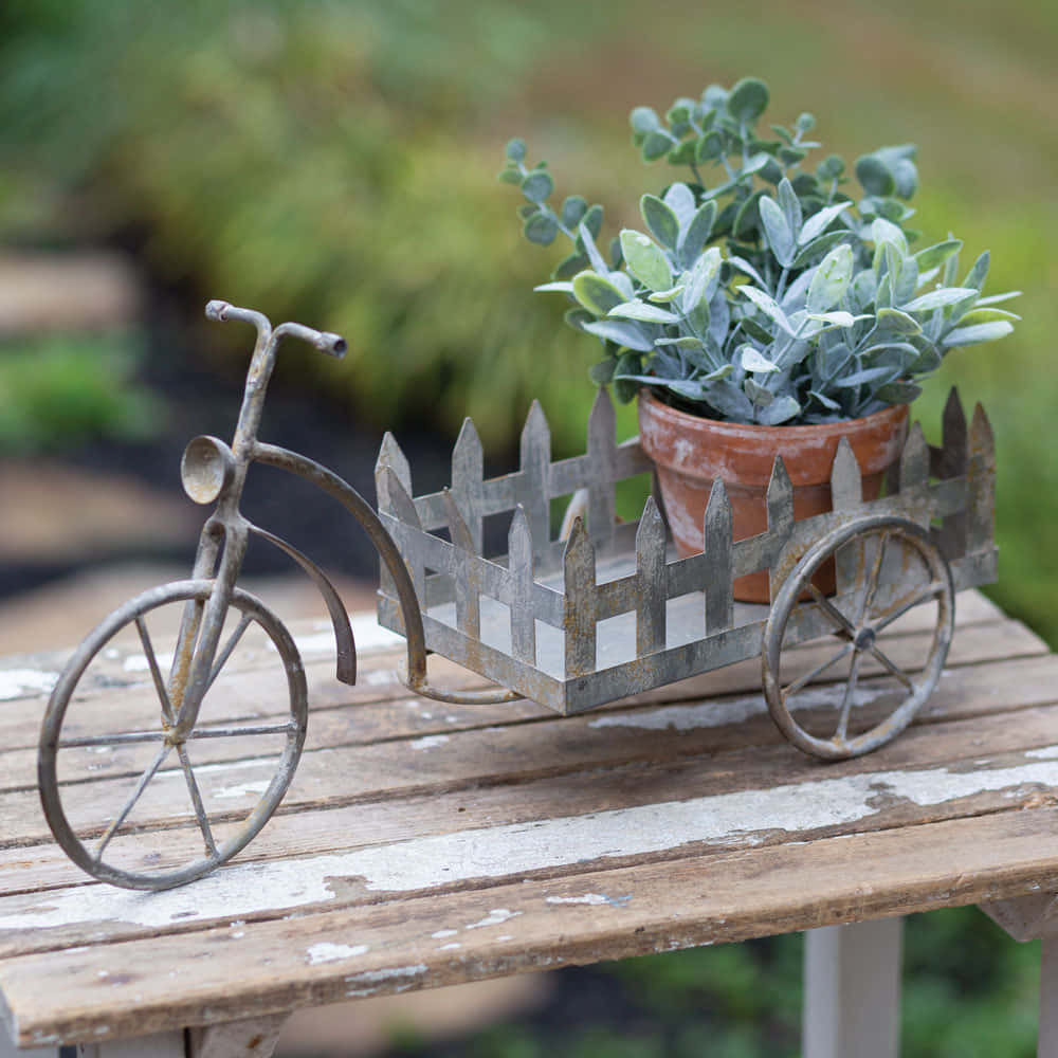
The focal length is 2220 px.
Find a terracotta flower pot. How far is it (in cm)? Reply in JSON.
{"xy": [751, 470], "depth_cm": 96.3}
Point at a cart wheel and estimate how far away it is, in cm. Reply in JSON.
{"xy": [159, 771], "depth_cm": 97.2}
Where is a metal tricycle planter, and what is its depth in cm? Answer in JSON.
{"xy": [520, 613], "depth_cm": 90.9}
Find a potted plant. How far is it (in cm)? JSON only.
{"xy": [762, 306], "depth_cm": 91.2}
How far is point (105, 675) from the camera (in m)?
1.07
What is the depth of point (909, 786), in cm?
95.3
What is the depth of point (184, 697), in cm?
86.4
